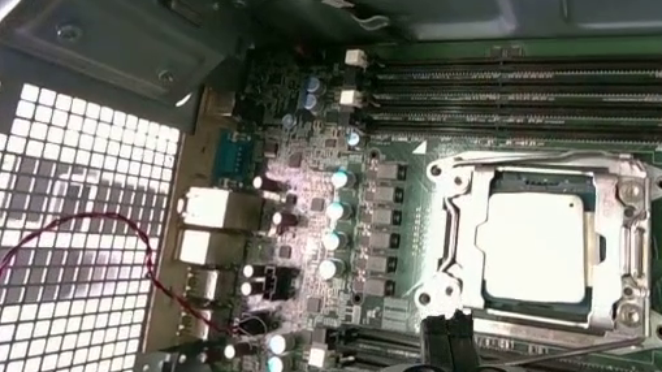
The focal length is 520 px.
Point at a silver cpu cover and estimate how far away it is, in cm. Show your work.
Pixel: (531, 255)
Edges: (544, 342), (561, 152)
Apparent size = sqrt((561 - 544)^2 + (342 - 152)^2) = 191 px
Physical size ≈ 7.6 cm
Distance from the camera = focal length * physical size / apparent size = 520 * 7.6 / 191 = 20.7 cm
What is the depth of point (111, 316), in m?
0.209
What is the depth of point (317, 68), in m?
0.271
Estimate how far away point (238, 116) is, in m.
0.256
